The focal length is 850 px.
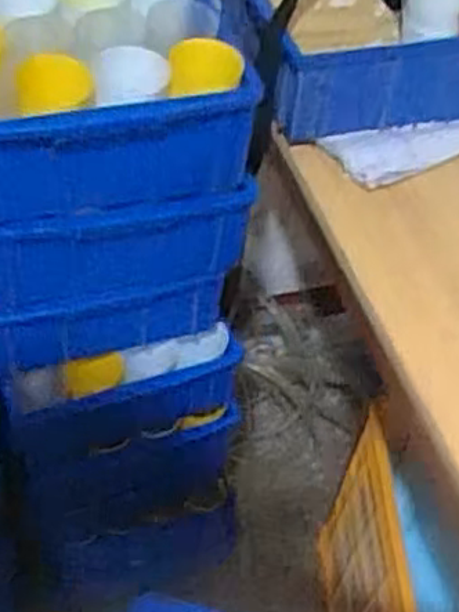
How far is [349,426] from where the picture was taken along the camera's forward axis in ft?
5.149

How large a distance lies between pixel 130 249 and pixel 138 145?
0.407 ft

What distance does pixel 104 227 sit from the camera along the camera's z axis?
2.524ft

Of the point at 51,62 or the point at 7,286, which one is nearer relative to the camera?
the point at 51,62

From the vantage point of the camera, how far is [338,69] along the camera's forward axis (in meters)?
0.916

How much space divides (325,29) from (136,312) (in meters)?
0.354

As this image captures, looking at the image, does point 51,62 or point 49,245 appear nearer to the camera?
point 51,62

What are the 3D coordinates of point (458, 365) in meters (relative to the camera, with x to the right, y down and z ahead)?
(0.220, 0.060, 0.830)

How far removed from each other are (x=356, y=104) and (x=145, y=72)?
0.978 ft

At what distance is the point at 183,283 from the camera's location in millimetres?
882

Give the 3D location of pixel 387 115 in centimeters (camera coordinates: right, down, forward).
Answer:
(17.0, -20.1, 97.9)

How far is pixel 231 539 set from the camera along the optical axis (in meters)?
1.179

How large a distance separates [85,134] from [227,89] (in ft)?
0.399

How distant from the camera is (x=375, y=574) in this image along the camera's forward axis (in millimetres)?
1239

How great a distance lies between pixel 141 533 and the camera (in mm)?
1158

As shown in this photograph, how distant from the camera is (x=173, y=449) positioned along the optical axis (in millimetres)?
1078

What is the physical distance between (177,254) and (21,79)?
22.3 cm

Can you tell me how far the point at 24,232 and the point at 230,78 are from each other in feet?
0.707

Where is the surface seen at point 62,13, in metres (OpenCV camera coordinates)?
(-0.136, -0.231, 0.727)

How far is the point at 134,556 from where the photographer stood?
3.854 feet
